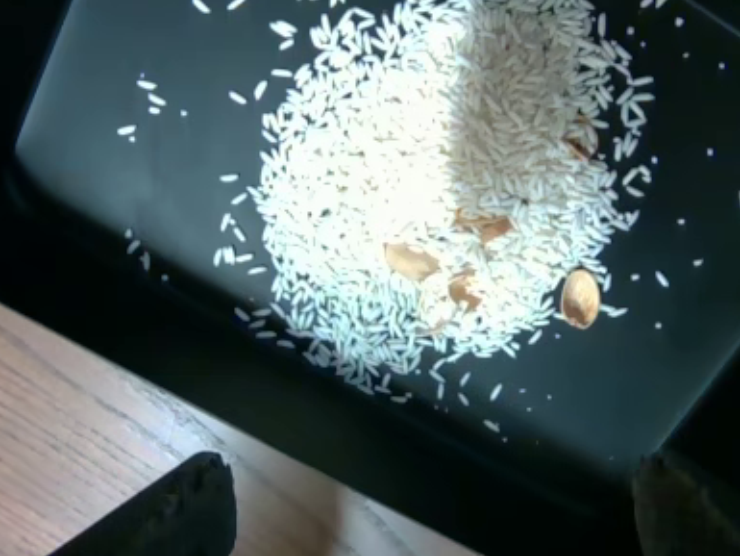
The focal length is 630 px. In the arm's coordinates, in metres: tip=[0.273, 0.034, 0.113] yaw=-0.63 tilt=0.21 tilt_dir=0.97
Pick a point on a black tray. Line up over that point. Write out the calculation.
Black tray: at (12, 185)
Spot straight below the gripper: (429, 279)
Gap right in the picture ~ -0.142 m
Gap up in the picture ~ 0.029 m
Picture right, in the arm's axes = (cos(yaw), sin(yaw)) = (cos(-0.63), sin(-0.63)) = (0.808, -0.589)
Picture up, in the arm's axes = (-sin(yaw), cos(yaw)) = (0.589, 0.808)
Move = gap right * picture right + gap up * picture up = -0.142 * (0.808, -0.589) + 0.029 * (0.589, 0.808) = (-0.098, 0.107) m
New position = tip + move = (0.273, 0.034) + (-0.098, 0.107) = (0.175, 0.141) m
Length of the move = sqrt((-0.098)**2 + 0.107**2) = 0.145 m
Lined up already (within 0.02 m)? 0.145 >= 0.02, so no
